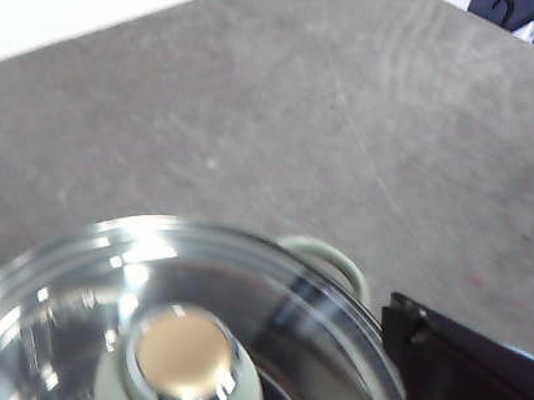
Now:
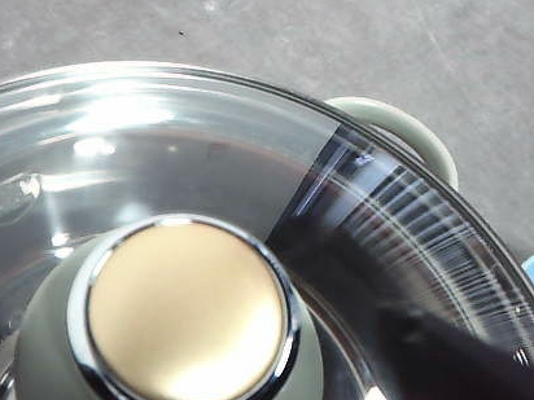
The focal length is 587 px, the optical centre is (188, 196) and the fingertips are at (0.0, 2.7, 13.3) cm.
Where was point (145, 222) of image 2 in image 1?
[167, 312]
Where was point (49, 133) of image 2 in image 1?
[106, 265]
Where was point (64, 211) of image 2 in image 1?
[111, 316]
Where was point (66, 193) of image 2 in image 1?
[112, 304]
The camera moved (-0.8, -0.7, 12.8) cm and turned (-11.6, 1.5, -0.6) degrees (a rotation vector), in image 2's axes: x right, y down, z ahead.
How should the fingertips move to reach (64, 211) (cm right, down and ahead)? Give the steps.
Match in image 1: (111, 316)
Lens distortion: small
Corrected for the turn = (111, 316) rotated by (11.6, -1.5, 0.6) degrees = (96, 195)
Parallax in x = 96 - 64 = 32 px
Pixels from centre = 96 - 188 = -92 px
Depth = (focal length * move right - pixels from centre * move ahead) / parallax = (587 * (-0.8) - (-92) * 12.8) / 32 = (-469.6 - (-1177.6)) / 32 = 708 / 32 = 22.1 cm
Right of the camera = (x - centre x) * depth / focal length = (64 - 188) * 22.1 / 587 = -4.7 cm
Down from the camera = (y - centre y) * depth / focal length = (211 - 196) * 22.1 / 587 = 0.6 cm
Offset = (right, down, depth) - fingertips = (-4.7, 0.6, 22.1) - (0.0, 2.7, 13.3) = (-4.7, -2.1, 8.8) cm
Between the fingers? no
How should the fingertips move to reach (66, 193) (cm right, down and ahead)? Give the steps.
Match in image 1: (112, 304)
Lens distortion: small
Corrected for the turn = (112, 304) rotated by (11.6, -1.5, 0.6) degrees = (97, 183)
Parallax in x = 97 - 66 = 31 px
Pixels from centre = 97 - 188 = -91 px
Depth = (focal length * move right - pixels from centre * move ahead) / parallax = (587 * (-0.8) - (-91) * 12.8) / 31 = (-469.6 - (-1164.8)) / 31 = 695.2 / 31 = 22.4 cm
Right of the camera = (x - centre x) * depth / focal length = (66 - 188) * 22.4 / 587 = -4.7 cm
Down from the camera = (y - centre y) * depth / focal length = (193 - 196) * 22.4 / 587 = -0.1 cm
Offset = (right, down, depth) - fingertips = (-4.7, -0.1, 22.4) - (0.0, 2.7, 13.3) = (-4.7, -2.8, 9.1) cm
Between the fingers? no
